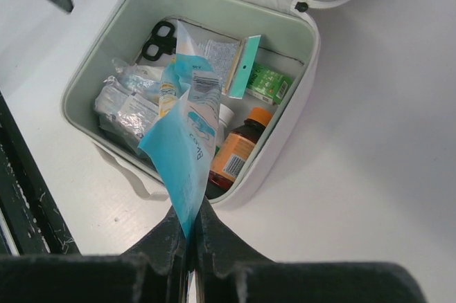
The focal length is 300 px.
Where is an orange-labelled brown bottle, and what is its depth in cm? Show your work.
Pixel: (230, 159)
Opposite edges: (215, 184), (260, 109)
Span in the image = sqrt((260 - 215)^2 + (184 - 109)^2) = 87 px
Real span: about 9.9 cm
Distance = focal length * real span / span in the image = 300 * 9.9 / 87 = 34.1 cm
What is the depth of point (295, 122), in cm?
33.9
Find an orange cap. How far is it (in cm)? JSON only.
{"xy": [260, 115], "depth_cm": 33.1}
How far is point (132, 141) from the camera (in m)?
0.378
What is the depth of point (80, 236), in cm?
41.1
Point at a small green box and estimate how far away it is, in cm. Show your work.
Pixel: (269, 83)
Opposite edges: (261, 99), (274, 71)
Span in the image = sqrt((274 - 261)^2 + (99 - 71)^2) = 31 px
Real span: about 3.6 cm
Distance = focal length * real span / span in the image = 300 * 3.6 / 31 = 34.8 cm
